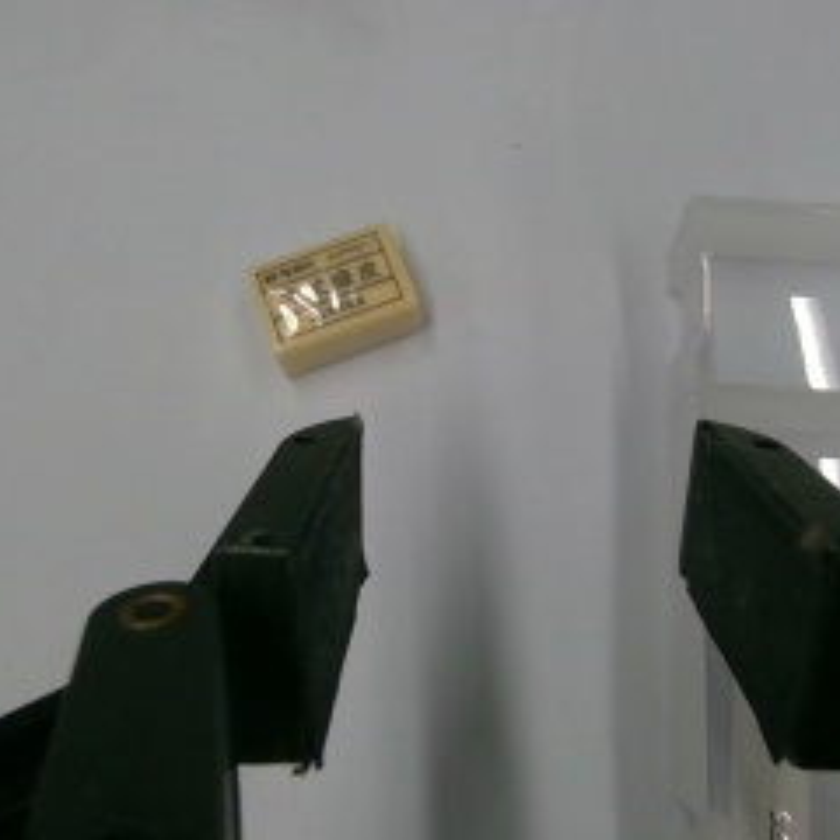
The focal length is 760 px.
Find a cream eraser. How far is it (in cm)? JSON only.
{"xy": [334, 288], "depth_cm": 15.9}
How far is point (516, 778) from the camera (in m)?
0.139
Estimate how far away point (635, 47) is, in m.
0.194
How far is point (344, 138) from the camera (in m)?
0.187
